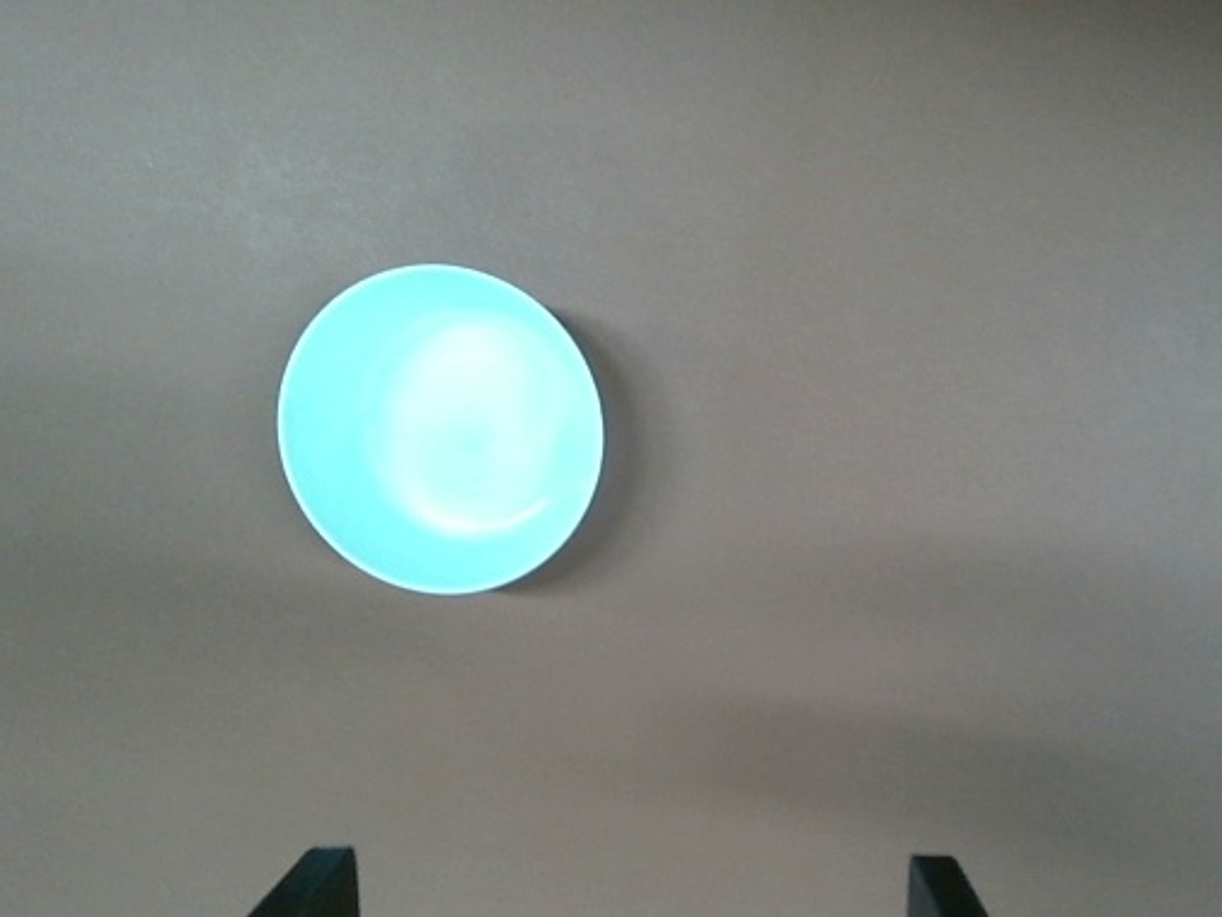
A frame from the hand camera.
Operator: How wide must the gripper open to fit around the blue bowl? (Unit: centimeters) Roughly is fine. Tell me briefly.
Robot: In reality, the blue bowl is 12 centimeters wide.
Operator: Depth estimate for the blue bowl, please. (Unit: centimeters) Roughly is fine. Tell me briefly.
Robot: Measured from the camera, the blue bowl is 38 centimeters away.
